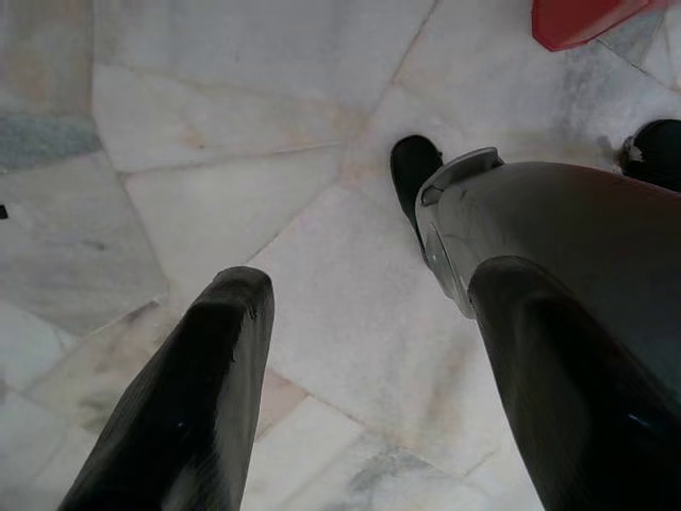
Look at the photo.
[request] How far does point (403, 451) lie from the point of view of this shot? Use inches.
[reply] 28.3in
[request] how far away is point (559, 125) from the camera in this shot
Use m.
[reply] 0.569m
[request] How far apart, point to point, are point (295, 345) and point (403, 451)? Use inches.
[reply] 10.2in
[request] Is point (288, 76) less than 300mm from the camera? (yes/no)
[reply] No
